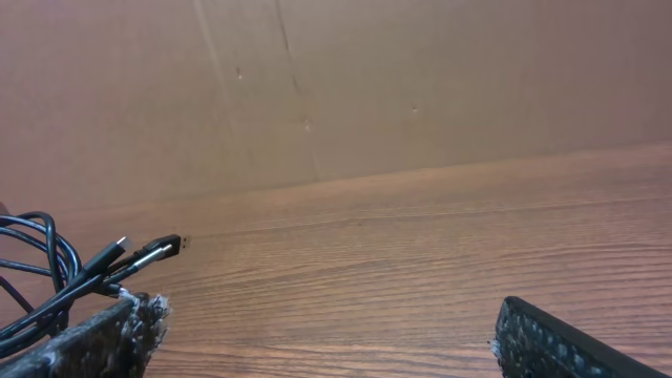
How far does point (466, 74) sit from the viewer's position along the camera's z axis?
21.19 inches

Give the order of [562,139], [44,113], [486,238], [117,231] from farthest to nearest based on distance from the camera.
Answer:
1. [44,113]
2. [117,231]
3. [562,139]
4. [486,238]

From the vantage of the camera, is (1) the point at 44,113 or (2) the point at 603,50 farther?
(1) the point at 44,113

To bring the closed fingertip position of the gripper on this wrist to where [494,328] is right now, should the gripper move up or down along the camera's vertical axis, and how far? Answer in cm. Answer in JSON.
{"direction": "down", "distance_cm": 8.7}

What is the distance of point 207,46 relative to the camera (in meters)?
0.591

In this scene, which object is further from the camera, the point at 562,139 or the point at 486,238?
the point at 562,139

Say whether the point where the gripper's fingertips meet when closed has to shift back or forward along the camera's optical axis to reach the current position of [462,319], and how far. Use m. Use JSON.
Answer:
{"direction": "forward", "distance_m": 0.212}

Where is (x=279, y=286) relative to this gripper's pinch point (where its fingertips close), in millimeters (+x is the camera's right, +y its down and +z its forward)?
(-63, 82, 307)

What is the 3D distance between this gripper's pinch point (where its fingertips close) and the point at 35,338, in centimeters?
21.6

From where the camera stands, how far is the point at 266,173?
2.224ft

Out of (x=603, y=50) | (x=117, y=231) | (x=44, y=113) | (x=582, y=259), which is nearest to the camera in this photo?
(x=582, y=259)

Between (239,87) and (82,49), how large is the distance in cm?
31.4

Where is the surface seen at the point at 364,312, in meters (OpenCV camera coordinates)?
(0.031, 0.125, 0.340)

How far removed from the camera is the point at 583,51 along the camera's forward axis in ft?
1.632

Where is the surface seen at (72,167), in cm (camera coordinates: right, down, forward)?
(-58.4, -4.4, 75.7)

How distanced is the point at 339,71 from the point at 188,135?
0.327 meters

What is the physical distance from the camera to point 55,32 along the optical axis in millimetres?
628

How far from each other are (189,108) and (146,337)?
2.083 ft

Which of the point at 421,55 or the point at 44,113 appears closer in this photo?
the point at 421,55

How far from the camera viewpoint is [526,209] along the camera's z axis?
0.438 metres

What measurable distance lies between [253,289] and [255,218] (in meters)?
0.181

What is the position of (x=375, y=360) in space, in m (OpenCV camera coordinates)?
(0.036, 0.148, 0.289)

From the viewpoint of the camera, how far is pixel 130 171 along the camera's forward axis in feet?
2.411

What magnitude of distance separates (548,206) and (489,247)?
0.386 ft

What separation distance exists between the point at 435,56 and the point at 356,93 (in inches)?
5.44

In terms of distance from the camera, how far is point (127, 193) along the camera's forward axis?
2.500 ft

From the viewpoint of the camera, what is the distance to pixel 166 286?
45.1 centimetres
